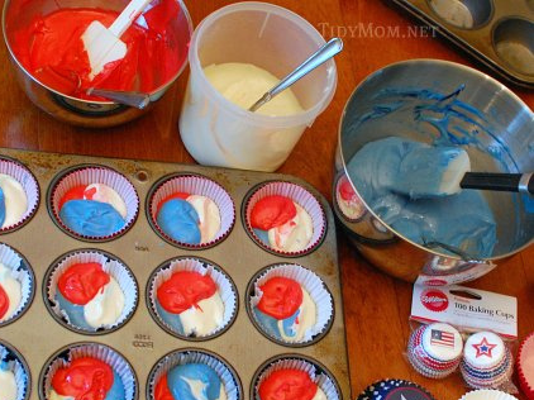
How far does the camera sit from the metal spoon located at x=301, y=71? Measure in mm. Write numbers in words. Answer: one thousand nineteen millimetres
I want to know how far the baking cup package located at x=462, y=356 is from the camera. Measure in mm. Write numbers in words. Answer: one thousand twenty-eight millimetres
